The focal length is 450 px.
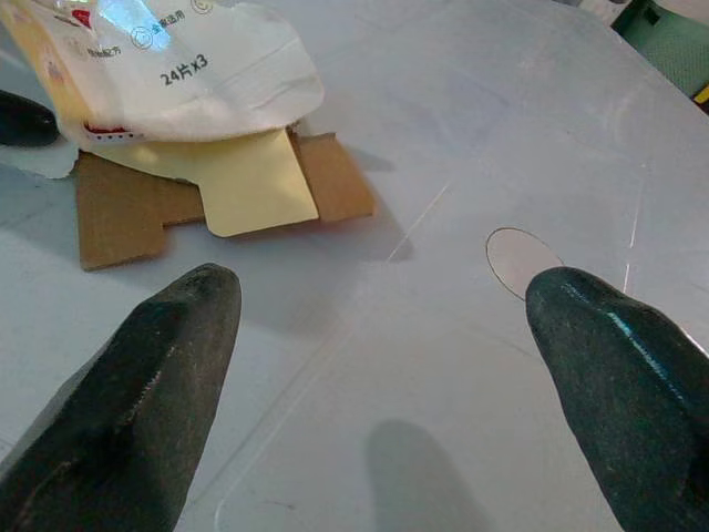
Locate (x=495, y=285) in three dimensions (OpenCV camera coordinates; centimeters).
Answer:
(6.1, 1.1, 19.2)

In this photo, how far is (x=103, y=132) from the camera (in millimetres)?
160

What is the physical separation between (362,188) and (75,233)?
106mm

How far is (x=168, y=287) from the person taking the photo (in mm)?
83

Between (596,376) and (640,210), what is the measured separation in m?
0.255

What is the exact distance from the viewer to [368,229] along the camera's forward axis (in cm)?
18.8

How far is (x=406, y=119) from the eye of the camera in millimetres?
250

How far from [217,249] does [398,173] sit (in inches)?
3.91

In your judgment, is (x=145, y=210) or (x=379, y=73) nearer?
(x=145, y=210)

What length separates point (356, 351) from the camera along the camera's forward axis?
0.150 m

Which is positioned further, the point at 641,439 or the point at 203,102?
the point at 203,102

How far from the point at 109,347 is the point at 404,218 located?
0.489 ft

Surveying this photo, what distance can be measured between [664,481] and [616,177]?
0.283 meters

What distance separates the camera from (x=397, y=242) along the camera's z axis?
0.622 feet

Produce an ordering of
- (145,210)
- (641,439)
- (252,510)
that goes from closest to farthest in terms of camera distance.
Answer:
(641,439) < (252,510) < (145,210)

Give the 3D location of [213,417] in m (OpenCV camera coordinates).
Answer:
(-0.026, 0.030, 0.085)

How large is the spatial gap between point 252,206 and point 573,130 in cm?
25.7

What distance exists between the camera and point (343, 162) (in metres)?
0.200

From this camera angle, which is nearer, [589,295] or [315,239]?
[589,295]

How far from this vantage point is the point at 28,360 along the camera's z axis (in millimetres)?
118

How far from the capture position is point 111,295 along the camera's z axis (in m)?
0.137

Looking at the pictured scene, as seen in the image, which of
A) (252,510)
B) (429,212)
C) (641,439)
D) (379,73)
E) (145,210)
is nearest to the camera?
(641,439)

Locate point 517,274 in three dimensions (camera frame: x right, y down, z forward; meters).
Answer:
(0.075, 0.007, 0.203)
